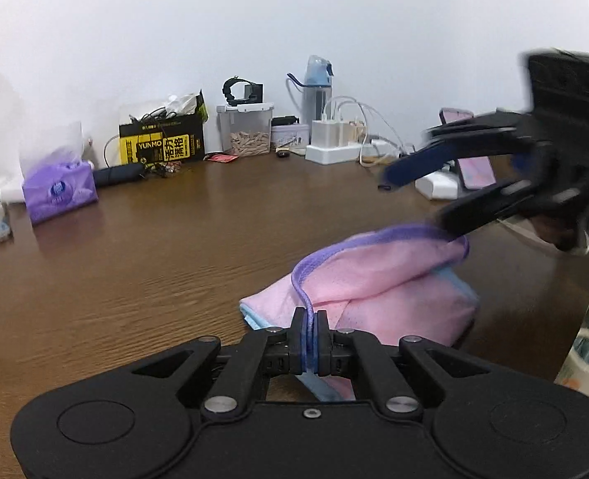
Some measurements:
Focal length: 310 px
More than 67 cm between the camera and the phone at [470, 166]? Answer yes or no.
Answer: No.
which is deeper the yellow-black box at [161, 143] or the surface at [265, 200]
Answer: The yellow-black box at [161, 143] is further away.
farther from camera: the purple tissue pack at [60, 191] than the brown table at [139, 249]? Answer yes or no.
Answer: Yes.
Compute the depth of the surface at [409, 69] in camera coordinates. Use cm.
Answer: Estimated at 89.7 cm.
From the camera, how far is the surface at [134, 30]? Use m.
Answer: About 0.532 m from the camera.
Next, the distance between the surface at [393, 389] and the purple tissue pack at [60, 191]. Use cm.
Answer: ~54.7 cm
